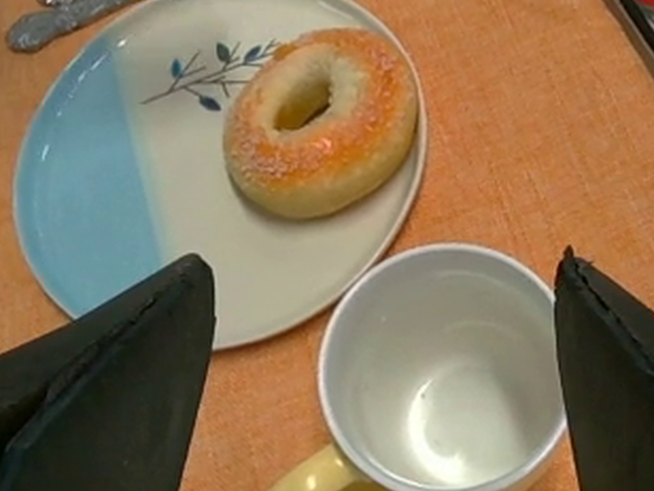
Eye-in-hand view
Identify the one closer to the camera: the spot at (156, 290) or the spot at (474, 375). The spot at (156, 290).
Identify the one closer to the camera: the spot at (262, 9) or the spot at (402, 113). The spot at (402, 113).
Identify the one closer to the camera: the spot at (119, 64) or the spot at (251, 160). The spot at (251, 160).
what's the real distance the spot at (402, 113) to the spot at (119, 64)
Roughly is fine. 7 inches.
